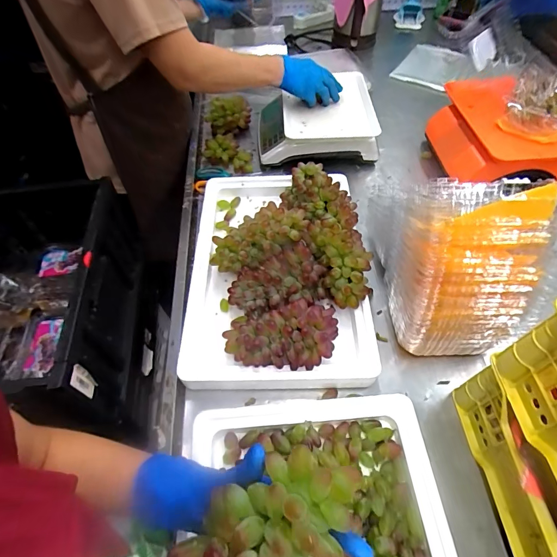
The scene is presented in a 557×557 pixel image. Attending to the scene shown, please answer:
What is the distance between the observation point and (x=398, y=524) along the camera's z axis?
16.31 inches

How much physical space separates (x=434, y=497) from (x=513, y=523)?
0.091 meters

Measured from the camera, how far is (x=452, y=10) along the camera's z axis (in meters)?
1.239

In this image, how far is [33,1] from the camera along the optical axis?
1.827ft

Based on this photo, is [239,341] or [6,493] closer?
[6,493]

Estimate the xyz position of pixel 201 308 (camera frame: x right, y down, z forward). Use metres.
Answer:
(-0.134, 0.053, 0.608)

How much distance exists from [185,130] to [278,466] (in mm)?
787

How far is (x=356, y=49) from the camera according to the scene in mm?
1167

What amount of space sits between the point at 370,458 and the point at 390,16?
4.705 feet

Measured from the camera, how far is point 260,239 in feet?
1.976

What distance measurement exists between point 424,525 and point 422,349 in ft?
0.757

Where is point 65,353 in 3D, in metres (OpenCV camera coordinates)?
(-0.264, 0.093, 0.432)

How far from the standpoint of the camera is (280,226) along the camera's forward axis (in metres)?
0.609

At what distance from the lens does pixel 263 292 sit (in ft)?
1.808

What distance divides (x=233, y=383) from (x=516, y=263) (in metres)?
0.409

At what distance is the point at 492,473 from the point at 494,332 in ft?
0.609

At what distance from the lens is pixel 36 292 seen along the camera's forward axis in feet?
2.149

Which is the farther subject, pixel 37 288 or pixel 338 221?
pixel 37 288

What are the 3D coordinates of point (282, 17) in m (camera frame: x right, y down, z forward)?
(0.015, -0.944, 1.270)

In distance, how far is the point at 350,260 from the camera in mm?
551

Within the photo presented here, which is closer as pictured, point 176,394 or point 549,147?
point 176,394

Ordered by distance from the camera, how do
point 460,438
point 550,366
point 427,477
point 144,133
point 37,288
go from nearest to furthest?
point 550,366, point 427,477, point 460,438, point 37,288, point 144,133

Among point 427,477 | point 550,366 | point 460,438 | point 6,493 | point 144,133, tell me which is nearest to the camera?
point 6,493
